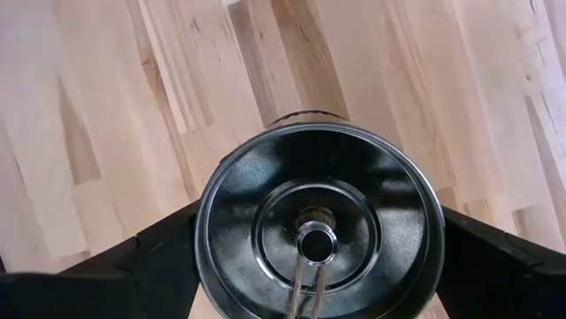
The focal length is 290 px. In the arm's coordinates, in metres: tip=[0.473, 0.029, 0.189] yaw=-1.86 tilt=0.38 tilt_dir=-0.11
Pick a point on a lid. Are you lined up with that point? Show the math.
Lid: pixel (323, 167)
Where the gripper would land: (315, 209)
Gap right in the picture ≈ 0.002 m
Gap up in the picture ≈ 0.015 m
Picture right, in the arm's axes = (cos(yaw), sin(yaw)) = (cos(-1.86), sin(-1.86)) = (-0.285, -0.958)
Picture up, in the arm's axes = (-sin(yaw), cos(yaw)) = (0.958, -0.285)
Move = gap right × picture right + gap up × picture up = 0.002 × (-0.285, -0.958) + 0.015 × (0.958, -0.285) = (0.014, -0.006) m
Target = tip + move = (0.473, 0.029) + (0.014, -0.006) = (0.487, 0.023) m
Length of the move = √(0.014² + (-0.006)²) = 0.015 m
Lined up (within 0.02 m)? 0.015 < 0.02, so yes
